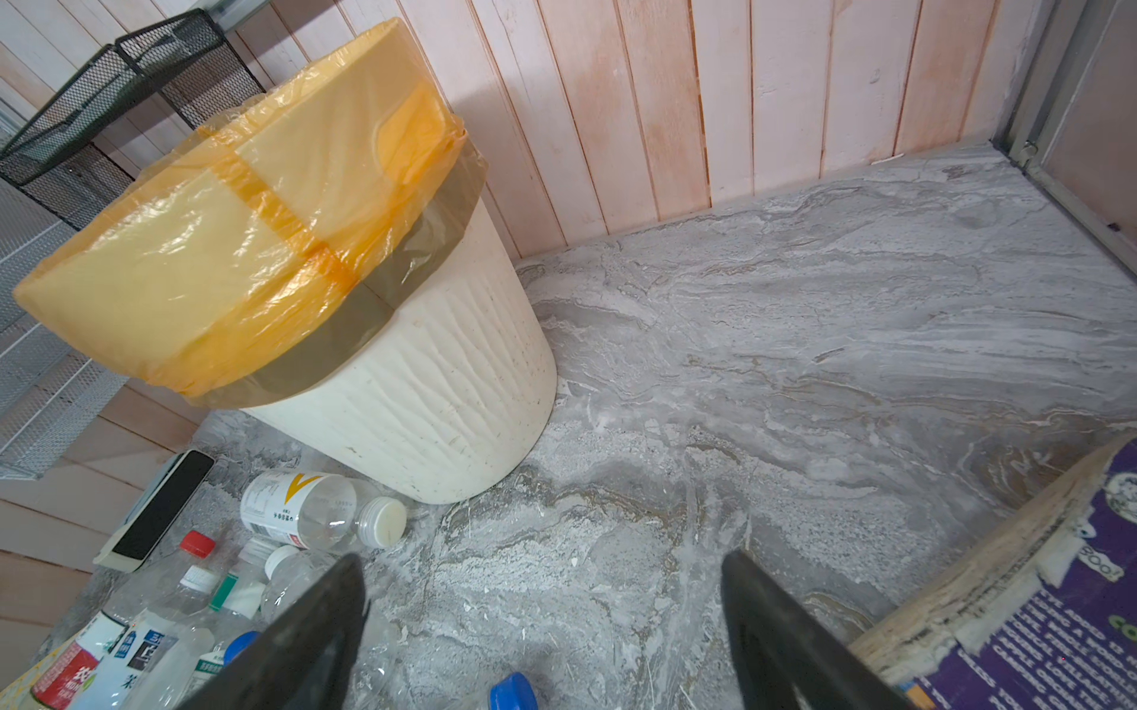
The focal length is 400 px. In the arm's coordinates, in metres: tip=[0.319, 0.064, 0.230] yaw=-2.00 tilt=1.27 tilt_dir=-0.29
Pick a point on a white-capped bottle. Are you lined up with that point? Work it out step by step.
White-capped bottle: pixel (302, 513)
Where the gripper would land, going straight down: (684, 683)
Offset right in the picture ≈ -0.303 m
Offset up in the picture ≈ 0.126 m
Picture right, in the arm's axes = (cos(yaw), sin(yaw)) = (cos(-2.00), sin(-2.00)) = (-0.416, -0.909)
Picture up, in the arm's axes = (-sin(yaw), cos(yaw)) = (0.909, -0.416)
Move = offset right × picture right + offset up × picture up = -0.303 × (-0.416, -0.909) + 0.126 × (0.909, -0.416) = (0.241, 0.223) m
New position = tip + move = (0.319, 0.064) + (0.241, 0.223) = (0.560, 0.287) m
Distance to move = √(0.241² + 0.223²) = 0.328 m
Lined up (within 0.02 m)? 0.328 ≥ 0.02, so no
